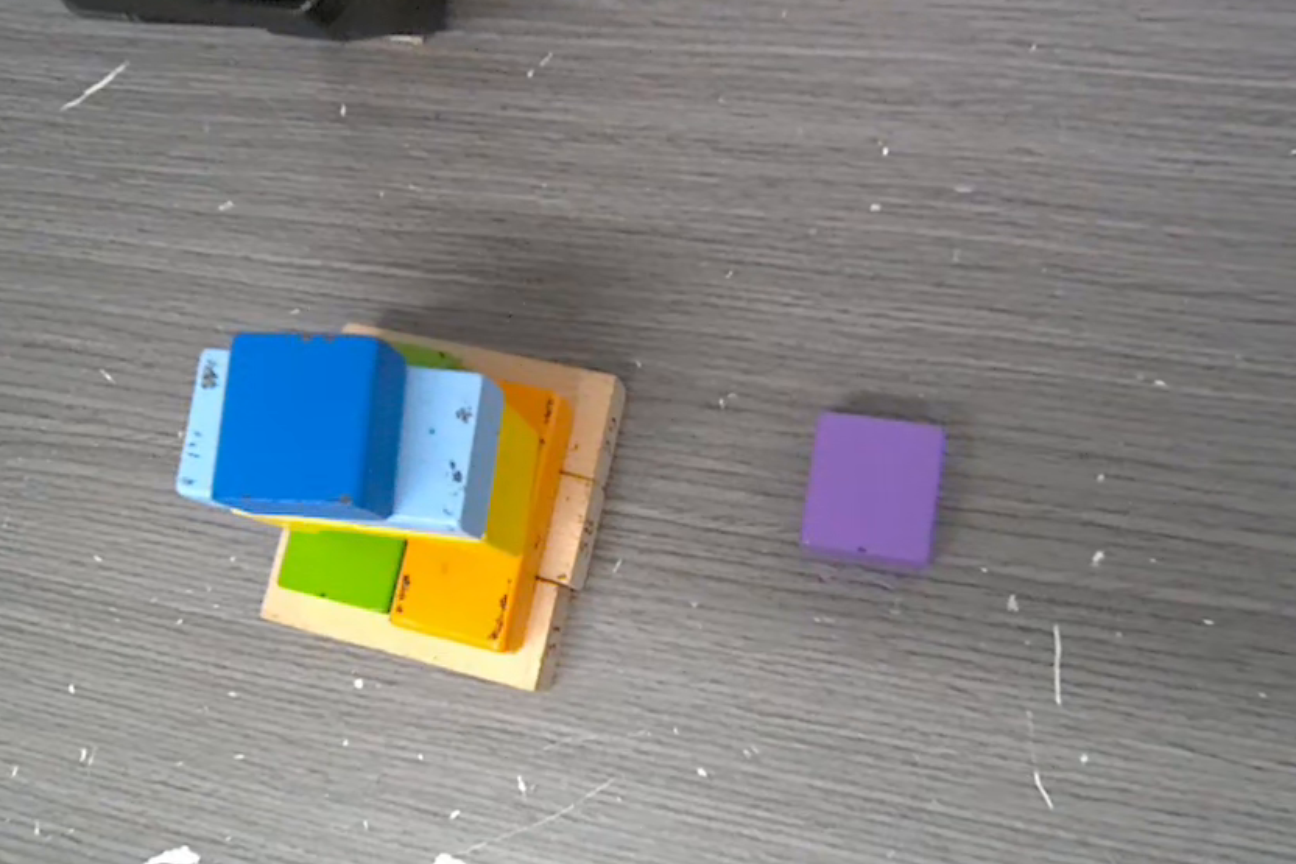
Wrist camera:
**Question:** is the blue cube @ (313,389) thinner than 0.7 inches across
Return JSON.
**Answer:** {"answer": false}

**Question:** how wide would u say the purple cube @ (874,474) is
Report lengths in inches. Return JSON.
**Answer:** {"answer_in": 1.2}

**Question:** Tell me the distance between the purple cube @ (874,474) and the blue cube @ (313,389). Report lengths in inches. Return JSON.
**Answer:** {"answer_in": 4.9}

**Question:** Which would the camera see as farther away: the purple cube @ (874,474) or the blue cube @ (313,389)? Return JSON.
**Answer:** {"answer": "purple cube"}

